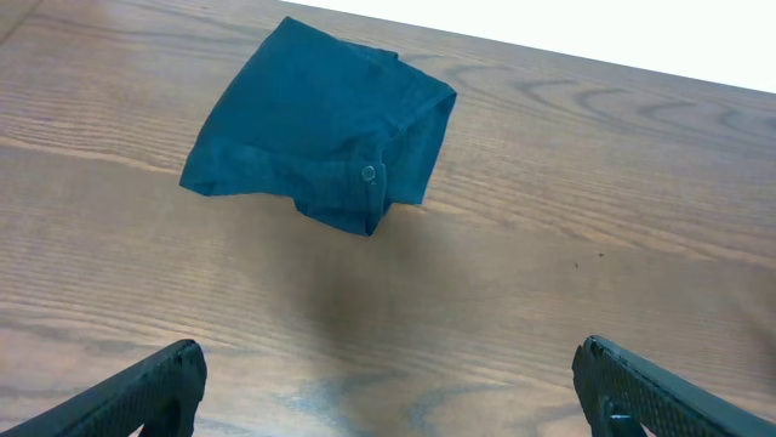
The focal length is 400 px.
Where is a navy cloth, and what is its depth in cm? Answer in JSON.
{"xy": [321, 134], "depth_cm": 46.8}
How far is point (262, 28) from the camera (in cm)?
59.0
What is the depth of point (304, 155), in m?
0.441
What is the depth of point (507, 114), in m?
0.566
